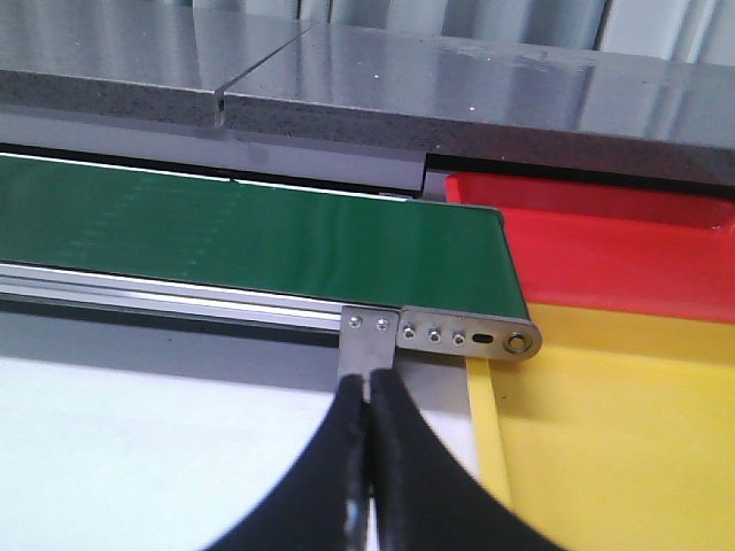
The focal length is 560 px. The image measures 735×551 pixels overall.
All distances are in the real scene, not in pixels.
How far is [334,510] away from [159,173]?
1.418ft

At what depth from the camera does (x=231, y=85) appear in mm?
623

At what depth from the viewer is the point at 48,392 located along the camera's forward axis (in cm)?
33.9

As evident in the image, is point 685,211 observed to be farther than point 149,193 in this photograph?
Yes

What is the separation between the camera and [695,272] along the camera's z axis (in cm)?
53.1

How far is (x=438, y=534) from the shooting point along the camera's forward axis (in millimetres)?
62

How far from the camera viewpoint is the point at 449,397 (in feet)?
1.181

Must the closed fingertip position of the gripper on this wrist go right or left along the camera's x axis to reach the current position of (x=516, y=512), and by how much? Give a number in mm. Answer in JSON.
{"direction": "right", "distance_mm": 75}

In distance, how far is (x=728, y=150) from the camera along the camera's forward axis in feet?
1.856

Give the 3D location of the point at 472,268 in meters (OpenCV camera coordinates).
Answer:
(0.071, 0.004, 0.367)

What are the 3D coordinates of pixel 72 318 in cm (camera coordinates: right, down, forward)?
(-20.5, 4.0, 40.2)

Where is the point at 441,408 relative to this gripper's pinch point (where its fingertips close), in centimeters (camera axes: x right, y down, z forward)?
(4.5, 5.9, 23.5)

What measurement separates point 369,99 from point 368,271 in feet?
1.047

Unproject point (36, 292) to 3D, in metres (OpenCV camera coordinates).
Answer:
(-0.191, 0.018, 0.333)

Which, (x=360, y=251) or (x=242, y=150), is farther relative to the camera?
(x=242, y=150)

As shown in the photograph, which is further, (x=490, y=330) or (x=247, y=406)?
(x=247, y=406)

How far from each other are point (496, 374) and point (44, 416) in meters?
0.276

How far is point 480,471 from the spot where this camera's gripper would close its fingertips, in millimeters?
189

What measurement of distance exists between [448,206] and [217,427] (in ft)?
0.786

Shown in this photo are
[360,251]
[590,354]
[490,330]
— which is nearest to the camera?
[490,330]

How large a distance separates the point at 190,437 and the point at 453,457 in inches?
10.62

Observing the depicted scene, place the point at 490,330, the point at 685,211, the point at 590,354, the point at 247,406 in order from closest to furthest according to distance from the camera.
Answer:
the point at 490,330 < the point at 247,406 < the point at 590,354 < the point at 685,211

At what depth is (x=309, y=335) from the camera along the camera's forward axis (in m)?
0.396

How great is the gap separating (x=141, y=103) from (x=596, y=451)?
53.3cm

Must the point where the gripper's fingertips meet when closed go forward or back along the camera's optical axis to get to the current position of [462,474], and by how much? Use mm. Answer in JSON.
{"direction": "back", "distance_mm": 40}

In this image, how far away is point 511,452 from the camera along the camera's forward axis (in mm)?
323

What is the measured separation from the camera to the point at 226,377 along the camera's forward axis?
362 mm
